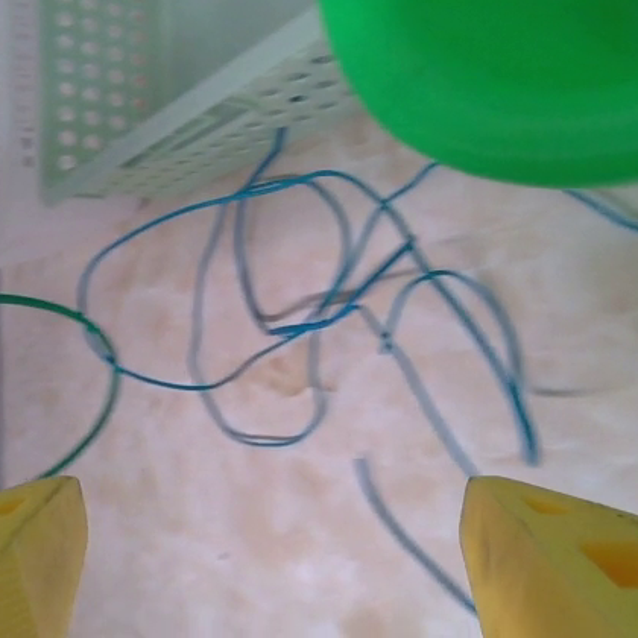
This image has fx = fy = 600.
Would the white basket seen at (x=173, y=29) be left of centre in a horizontally flipped copy of this image?
No

When adding a border on one side to centre the white basket seen at (x=173, y=29), which side is left without a border, right or left?
Right

